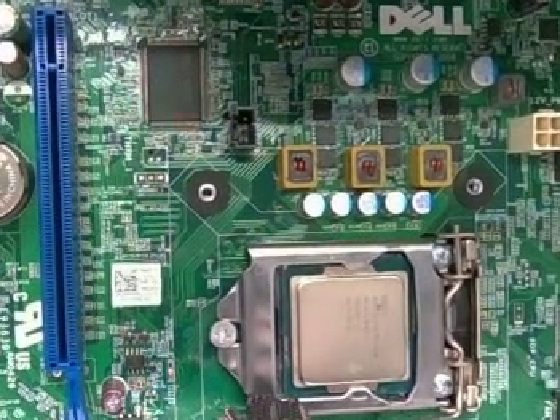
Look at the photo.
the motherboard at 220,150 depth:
170 millimeters
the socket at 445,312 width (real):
46 millimeters
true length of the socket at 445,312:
75 millimeters
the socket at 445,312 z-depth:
176 millimeters
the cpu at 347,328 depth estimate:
169 millimeters
